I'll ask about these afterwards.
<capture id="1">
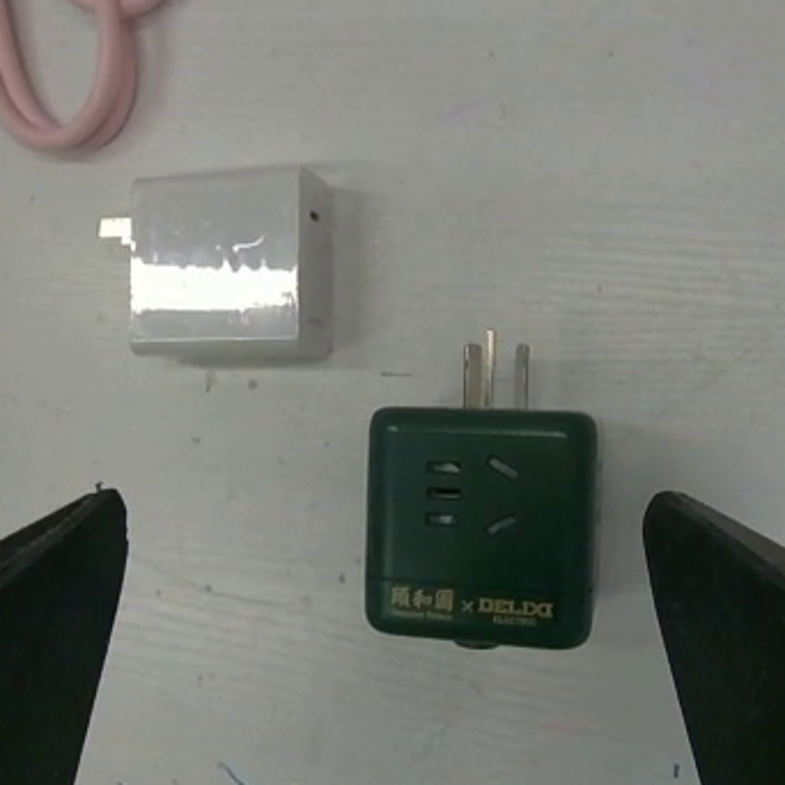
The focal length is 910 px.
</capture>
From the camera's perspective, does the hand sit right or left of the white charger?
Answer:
Right.
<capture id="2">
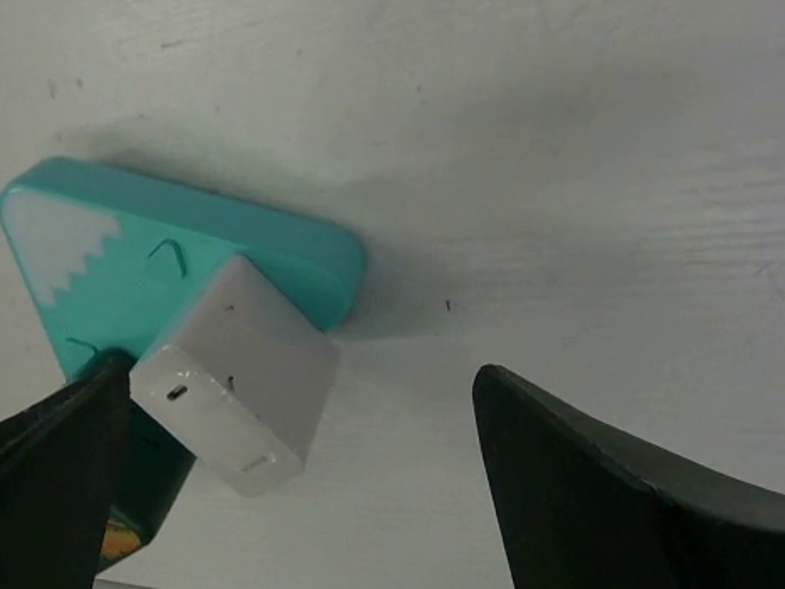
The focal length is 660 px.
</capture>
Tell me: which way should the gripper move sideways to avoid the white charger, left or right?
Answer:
Right.
